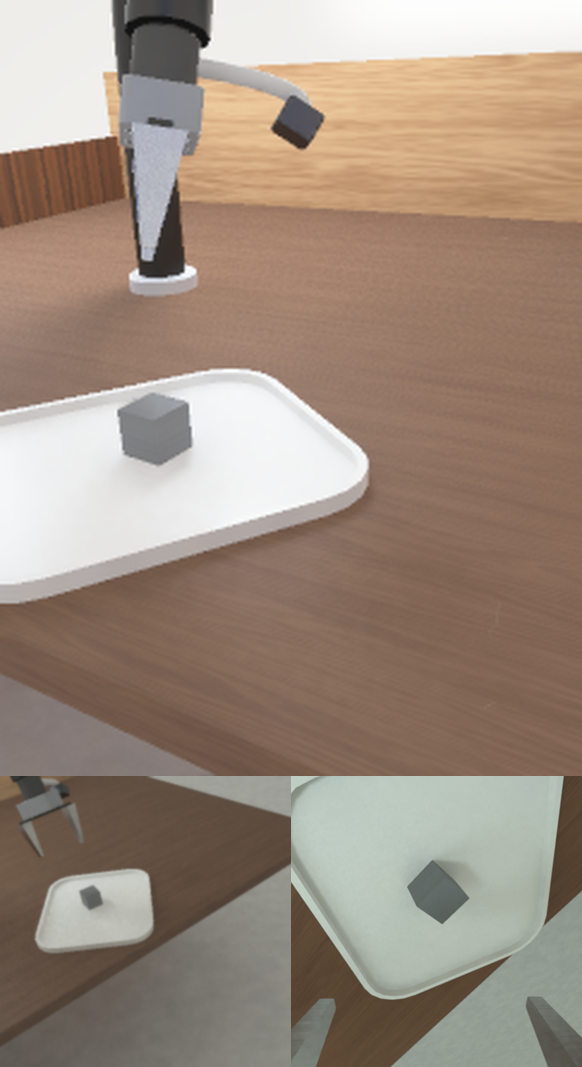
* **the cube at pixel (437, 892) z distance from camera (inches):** 9
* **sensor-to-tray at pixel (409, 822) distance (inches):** 8
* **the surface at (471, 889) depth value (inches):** 11
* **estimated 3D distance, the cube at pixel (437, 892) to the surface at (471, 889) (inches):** 3
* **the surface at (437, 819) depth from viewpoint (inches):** 9
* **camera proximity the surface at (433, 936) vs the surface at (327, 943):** surface at (327, 943)
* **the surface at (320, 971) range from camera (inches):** 11
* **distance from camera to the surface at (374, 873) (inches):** 9
